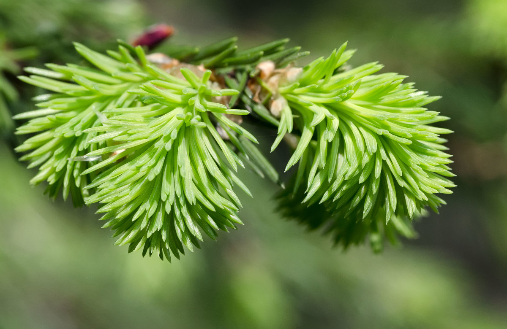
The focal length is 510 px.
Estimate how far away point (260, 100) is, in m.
0.11
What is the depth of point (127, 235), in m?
0.09
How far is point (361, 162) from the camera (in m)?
0.09
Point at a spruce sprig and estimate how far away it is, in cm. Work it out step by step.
Location: (204, 141)
Opposite edges: (18, 129), (448, 156)
Span in pixels = sqrt((448 - 18)^2 + (156 - 129)^2) = 431 px
True span ≈ 8.0 cm
Distance = focal length * true span / span in pixels = 510 * 8.0 / 431 = 9.5 cm
